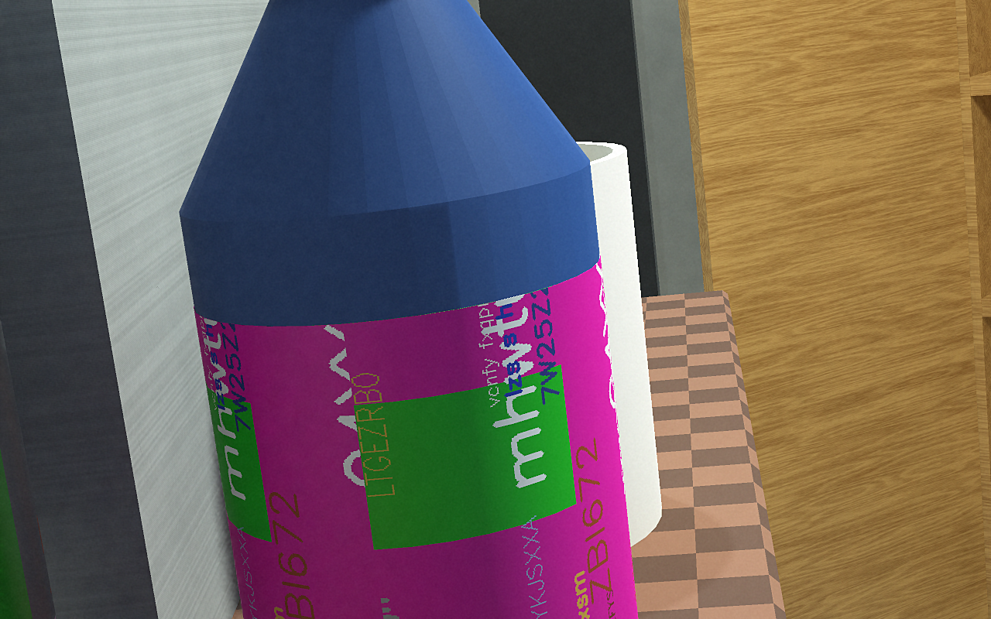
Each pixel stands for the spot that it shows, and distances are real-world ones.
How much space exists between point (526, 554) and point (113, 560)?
0.092 meters

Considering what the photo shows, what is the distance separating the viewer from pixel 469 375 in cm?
19.9

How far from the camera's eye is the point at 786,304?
135.2 cm

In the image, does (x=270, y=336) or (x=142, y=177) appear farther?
(x=142, y=177)

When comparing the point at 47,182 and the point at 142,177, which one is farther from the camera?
the point at 142,177

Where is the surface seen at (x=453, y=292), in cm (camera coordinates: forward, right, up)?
(19.7, -0.5, 0.2)

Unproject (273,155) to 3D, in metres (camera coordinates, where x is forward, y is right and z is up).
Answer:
(0.200, -0.029, 0.020)

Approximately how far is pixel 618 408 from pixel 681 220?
10.010 ft

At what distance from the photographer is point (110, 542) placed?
263 millimetres

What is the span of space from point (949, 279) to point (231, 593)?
122.2cm

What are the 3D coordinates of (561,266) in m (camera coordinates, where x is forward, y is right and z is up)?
(0.207, 0.009, 0.006)

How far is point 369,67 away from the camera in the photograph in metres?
0.200

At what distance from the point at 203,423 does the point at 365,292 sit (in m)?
0.134

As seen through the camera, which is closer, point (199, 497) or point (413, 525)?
point (413, 525)

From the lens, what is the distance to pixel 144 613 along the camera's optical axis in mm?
266

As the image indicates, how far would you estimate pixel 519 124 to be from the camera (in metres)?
0.206

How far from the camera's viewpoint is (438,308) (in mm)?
197

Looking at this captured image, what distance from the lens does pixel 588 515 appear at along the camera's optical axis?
21.3cm

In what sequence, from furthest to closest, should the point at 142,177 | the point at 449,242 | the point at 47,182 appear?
the point at 142,177 > the point at 47,182 > the point at 449,242

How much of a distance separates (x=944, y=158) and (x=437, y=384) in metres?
1.305

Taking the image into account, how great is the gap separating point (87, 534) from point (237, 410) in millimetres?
69

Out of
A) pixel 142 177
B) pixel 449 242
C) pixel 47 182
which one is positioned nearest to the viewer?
pixel 449 242

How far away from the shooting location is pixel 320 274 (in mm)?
196
